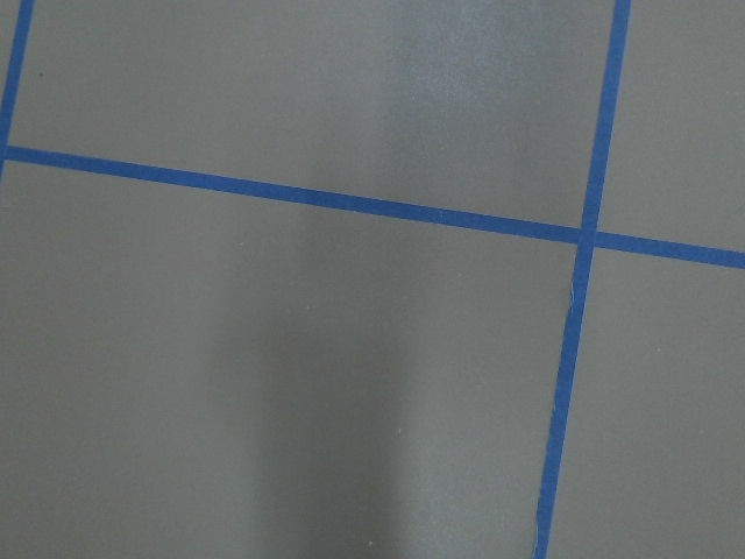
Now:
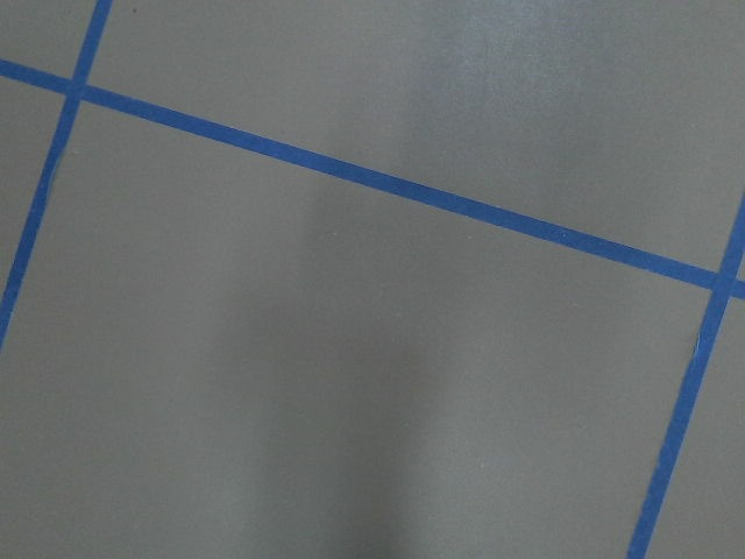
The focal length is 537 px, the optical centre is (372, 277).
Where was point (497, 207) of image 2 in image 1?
[380, 200]
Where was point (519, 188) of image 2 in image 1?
[396, 180]
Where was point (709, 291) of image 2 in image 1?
[575, 246]
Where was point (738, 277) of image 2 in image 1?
[598, 229]
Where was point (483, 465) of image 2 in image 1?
[401, 430]
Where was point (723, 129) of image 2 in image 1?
[565, 103]
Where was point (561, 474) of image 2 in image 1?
[471, 428]
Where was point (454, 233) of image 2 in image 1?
[346, 228]
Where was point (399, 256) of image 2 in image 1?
[301, 255]
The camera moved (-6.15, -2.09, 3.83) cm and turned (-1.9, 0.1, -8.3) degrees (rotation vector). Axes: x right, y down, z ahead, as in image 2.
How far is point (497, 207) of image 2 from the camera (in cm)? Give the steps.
Same point in image 1: (380, 200)
Lens distortion: small
Without the rotation = (380, 200) rotated by (1.9, -0.1, 8.3) degrees = (391, 184)
Disparity in x = 391 - 497 = -106 px
Pixels from centre = 391 - 372 = 19 px
Depth = (focal length * move right - pixels from centre * move ahead) / disparity = (537 * (-6.15) - 19 * 3.83) / (-106) = (-3302.55 - 72.77) / (-106) = -3375.32 / (-106) = 31.8 cm
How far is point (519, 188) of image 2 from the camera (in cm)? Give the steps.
Same point in image 1: (396, 180)
Lens distortion: small
Without the rotation = (396, 180) rotated by (1.9, -0.1, 8.3) degrees = (410, 166)
Disparity in x = 410 - 519 = -109 px
Pixels from centre = 410 - 372 = 38 px
Depth = (focal length * move right - pixels from centre * move ahead) / disparity = (537 * (-6.15) - 38 * 3.83) / (-109) = (-3302.55 - 145.54) / (-109) = -3448.09 / (-109) = 31.6 cm
